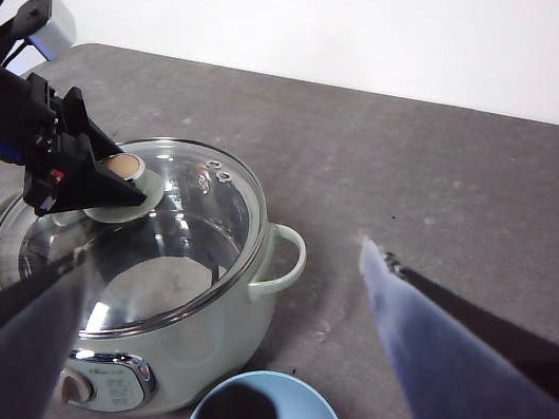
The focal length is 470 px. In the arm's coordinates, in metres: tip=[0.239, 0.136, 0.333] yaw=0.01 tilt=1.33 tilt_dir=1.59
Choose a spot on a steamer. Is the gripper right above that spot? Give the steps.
Steamer: at (212, 330)
Going straight down, the gripper lands: below the picture
Offset right in the picture ≈ -0.020 m
Offset up in the picture ≈ 0.133 m
Picture right, in the arm's axes = (cos(yaw), sin(yaw)) = (cos(0.01), sin(0.01)) = (1.000, 0.010)
Picture up, in the arm's axes = (-sin(yaw), cos(yaw)) = (-0.010, 1.000)
Move = offset right * picture right + offset up * picture up = -0.020 * (1.000, 0.010) + 0.133 * (-0.010, 1.000) = (-0.021, 0.133) m
Target = tip + move = (0.239, 0.136) + (-0.021, 0.133) = (0.218, 0.269) m
Length of the move = sqrt((-0.021)^2 + 0.133^2) = 0.135 m
Lined up (within 0.02 m)? 0.135 >= 0.02, so no
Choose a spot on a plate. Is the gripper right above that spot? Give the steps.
Plate: at (264, 398)
Going straight down, the gripper lands: below the picture
Offset right in the picture ≈ 0.019 m
Offset up in the picture ≈ 0.117 m
Picture right, in the arm's axes = (cos(yaw), sin(yaw)) = (cos(0.01), sin(0.01)) = (1.000, 0.010)
Picture up, in the arm's axes = (-sin(yaw), cos(yaw)) = (-0.010, 1.000)
Move = offset right * picture right + offset up * picture up = 0.019 * (1.000, 0.010) + 0.117 * (-0.010, 1.000) = (0.018, 0.117) m
Target = tip + move = (0.239, 0.136) + (0.018, 0.117) = (0.257, 0.253) m
Length of the move = sqrt(0.018^2 + 0.117^2) = 0.118 m
Lined up (within 0.02 m)? 0.118 >= 0.02, so no
